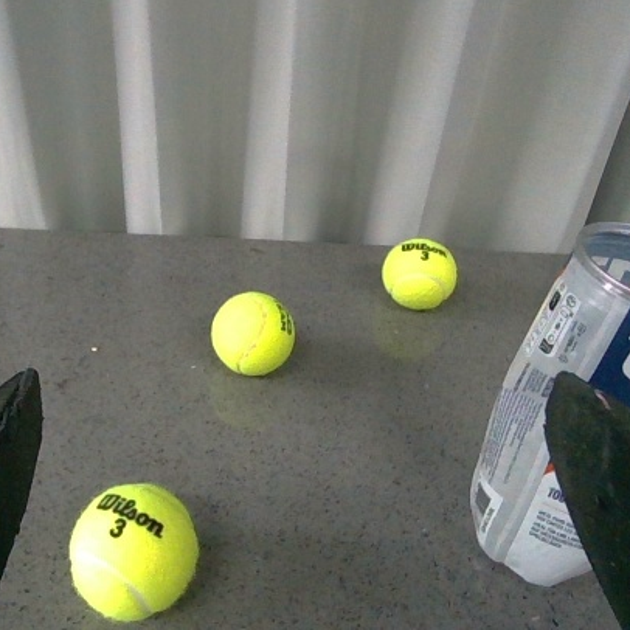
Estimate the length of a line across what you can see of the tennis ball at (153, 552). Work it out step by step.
Actual size ≈ 6.8 cm
Edge pixels: (69, 552), (199, 552)
Apparent size = 199 − 69 = 130 px
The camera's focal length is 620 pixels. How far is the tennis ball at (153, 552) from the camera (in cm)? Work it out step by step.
Depth = focal length × actual size ÷ apparent size = 620 × 6.8 ÷ 130 = 32.4 cm
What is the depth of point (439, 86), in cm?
60.9
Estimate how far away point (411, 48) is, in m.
0.604
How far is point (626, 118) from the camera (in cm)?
64.8
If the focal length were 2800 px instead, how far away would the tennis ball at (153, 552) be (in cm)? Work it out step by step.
Depth = focal length × actual size ÷ apparent size = 2800 × 6.8 ÷ 130 = 146.5 cm
